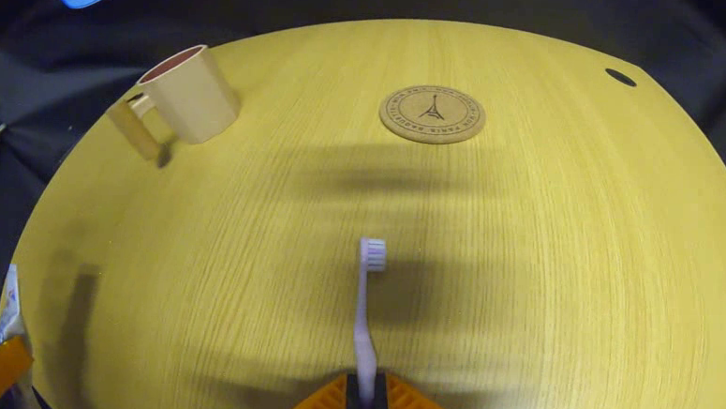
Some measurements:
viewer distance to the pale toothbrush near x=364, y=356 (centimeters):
13.2
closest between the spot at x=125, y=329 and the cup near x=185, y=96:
spot at x=125, y=329
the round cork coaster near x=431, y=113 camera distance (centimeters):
24.9
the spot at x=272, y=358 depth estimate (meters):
0.142
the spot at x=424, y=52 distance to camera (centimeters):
33.7
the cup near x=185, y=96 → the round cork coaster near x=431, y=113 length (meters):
0.219
